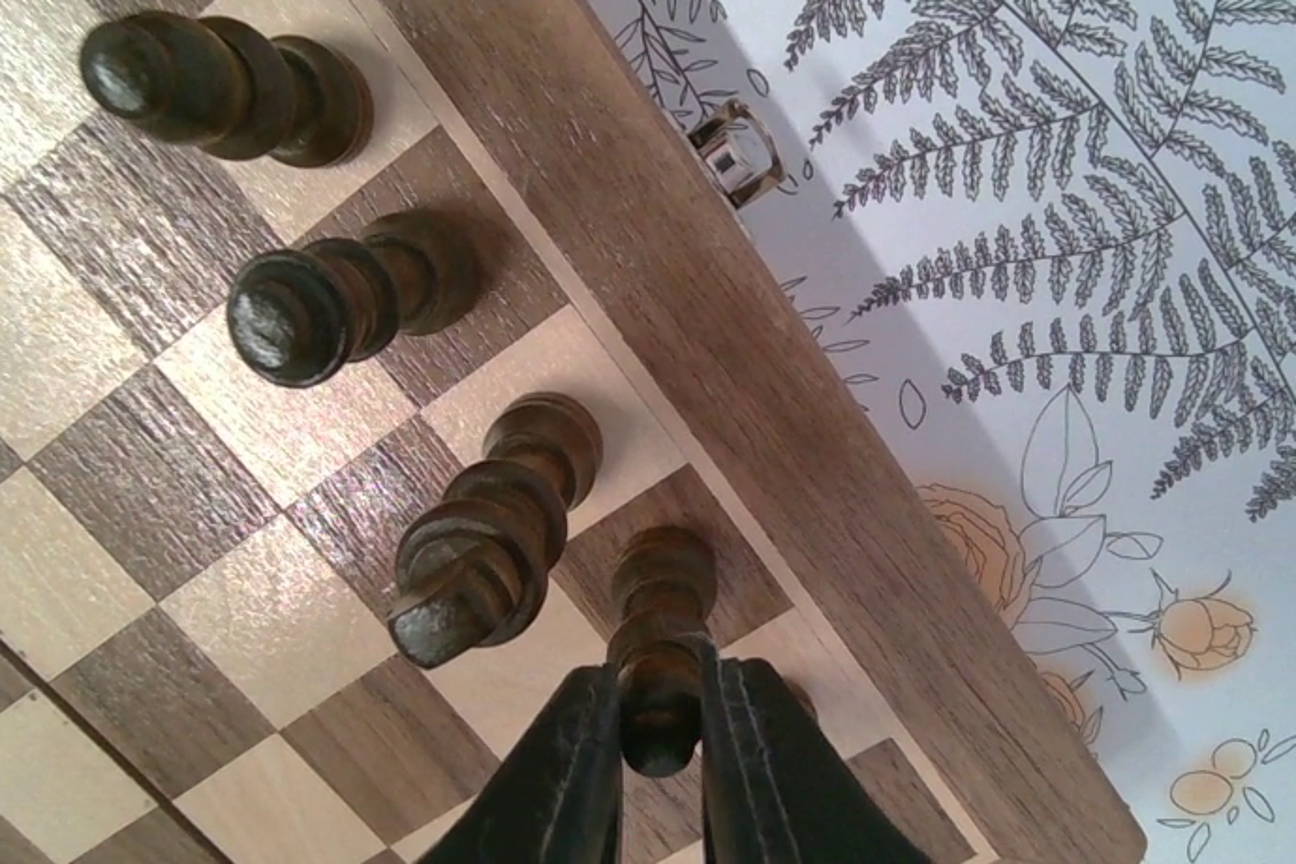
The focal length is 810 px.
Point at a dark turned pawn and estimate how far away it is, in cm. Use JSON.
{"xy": [222, 89], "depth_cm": 8.1}
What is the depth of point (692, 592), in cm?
12.1
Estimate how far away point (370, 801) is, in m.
0.146
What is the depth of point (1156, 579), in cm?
15.5
